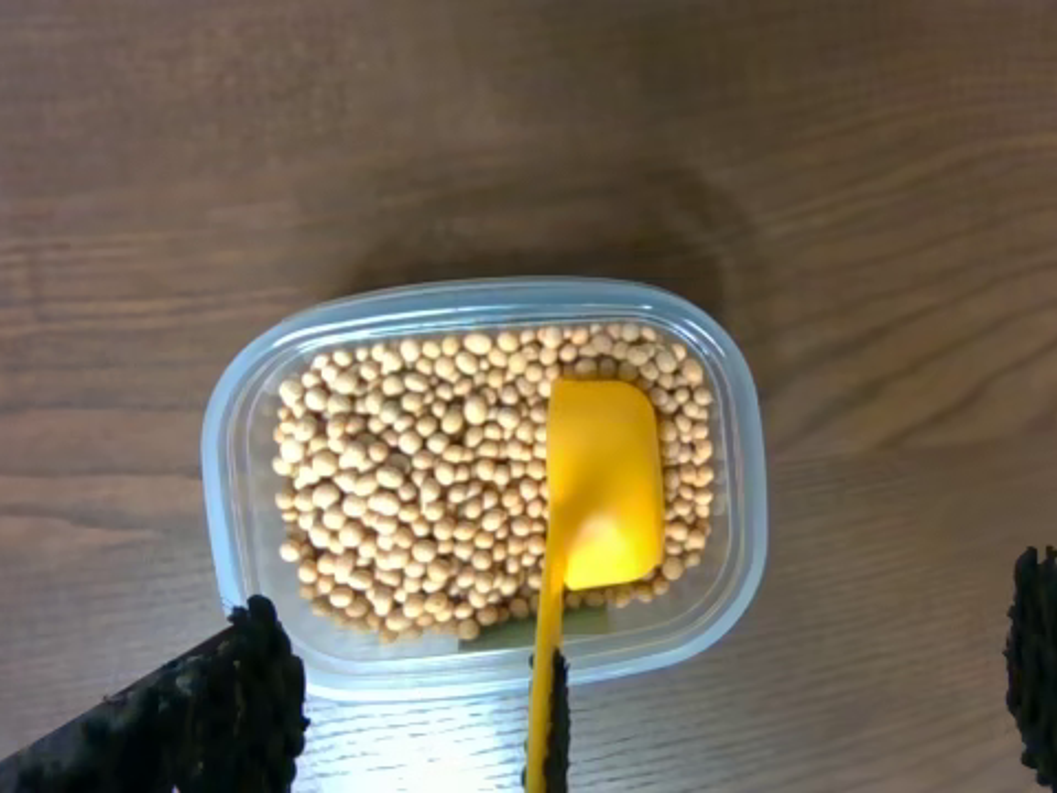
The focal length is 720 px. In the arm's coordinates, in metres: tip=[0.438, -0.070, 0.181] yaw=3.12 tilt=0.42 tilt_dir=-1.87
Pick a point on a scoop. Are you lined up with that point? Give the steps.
Scoop: pixel (602, 485)
Spot straight below the gripper: (580, 504)
Error right in the picture: about 0.007 m
Error up in the picture: about 0.005 m
Picture right, in the arm's axes = (cos(yaw), sin(yaw)) = (cos(3.12), sin(3.12)) = (-1.000, 0.022)
Picture up, in the arm's axes = (-sin(yaw), cos(yaw)) = (-0.022, -1.000)
Move = error right * picture right + error up * picture up = 0.007 * (-1.000, 0.022) + 0.005 * (-0.022, -1.000) = (-0.007, -0.005) m
Goal = tip + move = (0.438, -0.070) + (-0.007, -0.005) = (0.431, -0.075) m
Length of the move = sqrt((-0.007)^2 + (-0.005)^2) = 0.009 m
Lined up (within 0.02 m)? 0.009 < 0.02, so yes
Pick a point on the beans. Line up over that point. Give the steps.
Beans: pixel (417, 485)
Spot straight below the gripper: (580, 504)
Error right in the picture: about -0.049 m
Error up in the picture: about 0.003 m
Picture right, in the arm's axes = (cos(yaw), sin(yaw)) = (cos(3.12), sin(3.12)) = (-1.000, 0.022)
Picture up, in the arm's axes = (-sin(yaw), cos(yaw)) = (-0.022, -1.000)
Move = error right * picture right + error up * picture up = -0.049 * (-1.000, 0.022) + 0.003 * (-0.022, -1.000) = (0.049, -0.004) m
Goal = tip + move = (0.438, -0.070) + (0.049, -0.004) = (0.487, -0.074) m
Length of the move = sqrt(0.049^2 + (-0.004)^2) = 0.049 m
Lined up already (within 0.02 m)? 0.049 >= 0.02, so no
